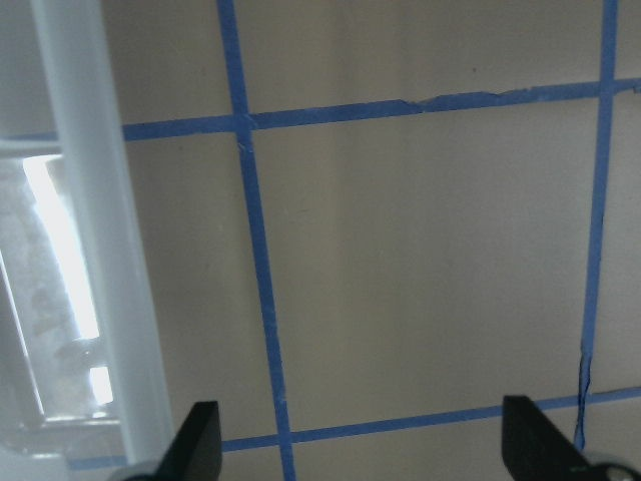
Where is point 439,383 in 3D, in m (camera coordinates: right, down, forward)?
(0.091, 0.111, 0.362)

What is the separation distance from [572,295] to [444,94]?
179 millimetres

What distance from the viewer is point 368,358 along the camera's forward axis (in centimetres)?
35.1

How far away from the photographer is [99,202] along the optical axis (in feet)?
0.992

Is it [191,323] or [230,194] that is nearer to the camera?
[230,194]

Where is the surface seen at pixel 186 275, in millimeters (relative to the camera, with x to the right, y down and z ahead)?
(-94, 24, 322)

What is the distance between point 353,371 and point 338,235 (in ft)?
0.355

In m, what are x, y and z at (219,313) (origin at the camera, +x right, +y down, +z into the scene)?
(-0.073, 0.052, 0.332)

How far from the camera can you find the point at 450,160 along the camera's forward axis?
1.019 feet

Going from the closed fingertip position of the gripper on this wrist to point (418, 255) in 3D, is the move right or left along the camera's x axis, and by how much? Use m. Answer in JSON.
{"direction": "right", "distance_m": 0.056}

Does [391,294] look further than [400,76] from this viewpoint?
Yes

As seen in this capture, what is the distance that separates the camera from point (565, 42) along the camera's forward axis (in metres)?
0.293

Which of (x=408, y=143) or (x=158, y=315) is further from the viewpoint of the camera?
(x=158, y=315)

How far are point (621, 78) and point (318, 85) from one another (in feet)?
0.649

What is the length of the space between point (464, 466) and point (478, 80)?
30.5cm

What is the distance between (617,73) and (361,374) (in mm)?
271

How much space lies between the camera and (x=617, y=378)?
1.221 ft

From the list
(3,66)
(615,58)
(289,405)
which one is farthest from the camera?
(289,405)

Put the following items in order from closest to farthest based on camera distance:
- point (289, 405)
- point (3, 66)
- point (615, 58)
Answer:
point (3, 66) → point (615, 58) → point (289, 405)

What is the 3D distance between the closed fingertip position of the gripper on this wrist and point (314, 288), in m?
0.174

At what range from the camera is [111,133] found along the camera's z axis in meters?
0.291

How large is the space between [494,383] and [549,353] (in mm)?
48

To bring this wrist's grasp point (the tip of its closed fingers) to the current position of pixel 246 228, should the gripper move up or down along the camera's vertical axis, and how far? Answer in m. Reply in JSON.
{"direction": "up", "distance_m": 0.065}

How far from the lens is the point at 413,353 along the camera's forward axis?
1.156 feet

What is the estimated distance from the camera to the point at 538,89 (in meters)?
0.301

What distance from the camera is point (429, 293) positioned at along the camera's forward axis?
1.110 feet

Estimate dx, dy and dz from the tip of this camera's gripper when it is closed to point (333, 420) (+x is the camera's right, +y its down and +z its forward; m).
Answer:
(-0.004, 0.083, 0.205)
